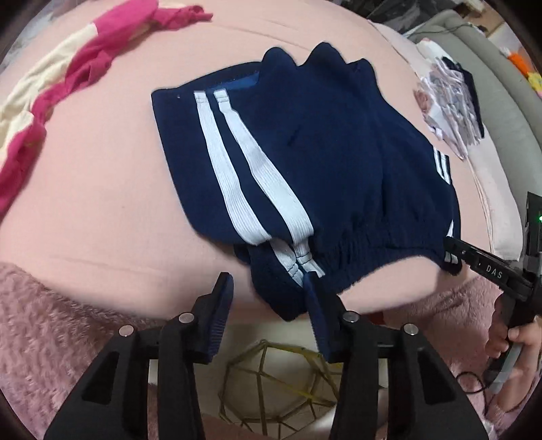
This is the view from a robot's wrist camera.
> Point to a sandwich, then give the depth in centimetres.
I can't see the sandwich here.
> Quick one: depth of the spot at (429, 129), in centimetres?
Approximately 29.8cm.
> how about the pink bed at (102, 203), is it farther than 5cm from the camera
Yes.
